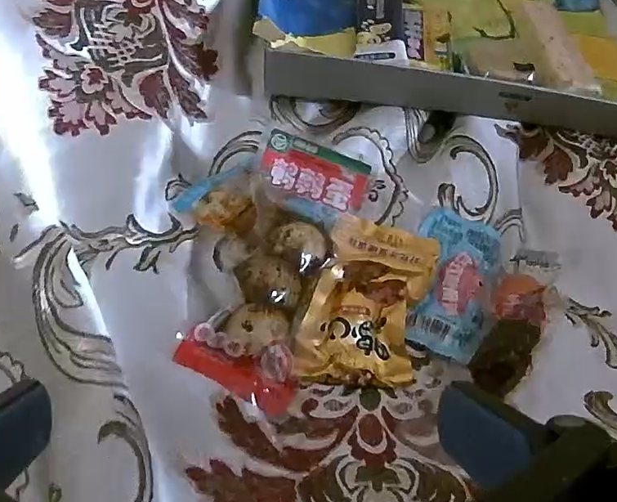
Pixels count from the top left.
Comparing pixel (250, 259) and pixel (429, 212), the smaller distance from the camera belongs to pixel (250, 259).
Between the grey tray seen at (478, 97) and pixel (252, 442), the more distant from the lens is the grey tray seen at (478, 97).
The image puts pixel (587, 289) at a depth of 0.357 m.
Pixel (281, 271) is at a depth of 0.297 m.
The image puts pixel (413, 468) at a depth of 0.262 m.
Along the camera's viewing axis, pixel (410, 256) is 0.335 m out.
